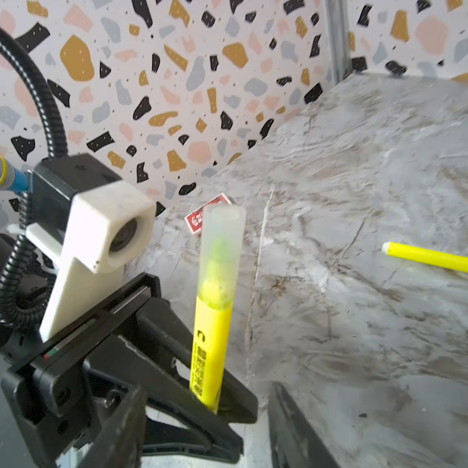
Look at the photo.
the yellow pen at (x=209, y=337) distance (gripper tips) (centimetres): 2.7
